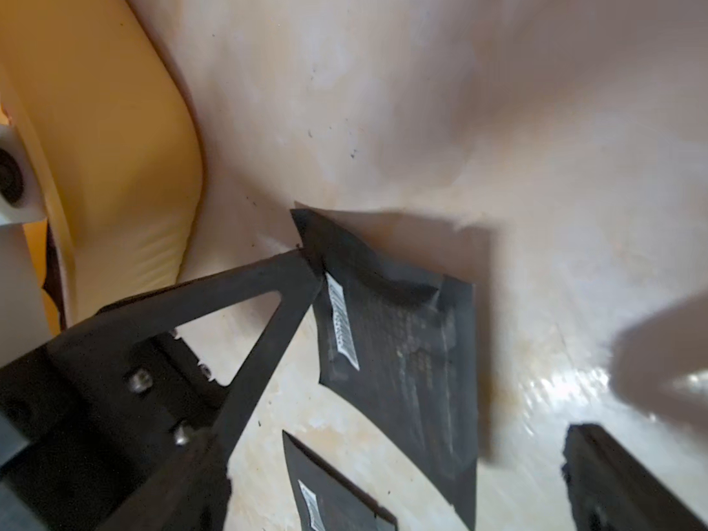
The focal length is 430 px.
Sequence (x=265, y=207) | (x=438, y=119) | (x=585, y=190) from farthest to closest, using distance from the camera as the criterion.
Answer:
(x=265, y=207)
(x=438, y=119)
(x=585, y=190)

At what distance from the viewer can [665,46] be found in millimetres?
71

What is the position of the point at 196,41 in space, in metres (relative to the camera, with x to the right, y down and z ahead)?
(-0.067, -0.091, 0.185)

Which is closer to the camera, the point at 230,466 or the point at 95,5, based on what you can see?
the point at 95,5

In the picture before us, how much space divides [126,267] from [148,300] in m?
0.083

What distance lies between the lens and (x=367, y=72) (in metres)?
0.123

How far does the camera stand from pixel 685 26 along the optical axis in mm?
67

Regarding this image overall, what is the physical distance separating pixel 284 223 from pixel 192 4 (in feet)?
0.308

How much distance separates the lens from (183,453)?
9.5cm

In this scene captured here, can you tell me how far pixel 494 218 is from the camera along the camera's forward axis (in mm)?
110

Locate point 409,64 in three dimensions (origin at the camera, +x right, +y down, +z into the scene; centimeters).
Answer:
(1.5, -5.1, 11.2)

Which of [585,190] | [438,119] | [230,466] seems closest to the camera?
[585,190]

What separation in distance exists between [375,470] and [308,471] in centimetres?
6.1

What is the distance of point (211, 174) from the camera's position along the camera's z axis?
0.717ft

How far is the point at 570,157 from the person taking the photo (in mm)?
90

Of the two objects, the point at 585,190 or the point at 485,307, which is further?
the point at 485,307

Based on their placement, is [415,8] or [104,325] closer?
[415,8]

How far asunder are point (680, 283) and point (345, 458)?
172 mm

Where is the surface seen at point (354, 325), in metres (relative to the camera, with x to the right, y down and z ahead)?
(0.001, 0.020, 0.168)

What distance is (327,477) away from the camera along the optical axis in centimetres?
23.4

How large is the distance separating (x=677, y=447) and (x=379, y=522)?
0.472 ft

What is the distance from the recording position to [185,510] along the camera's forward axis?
91 millimetres
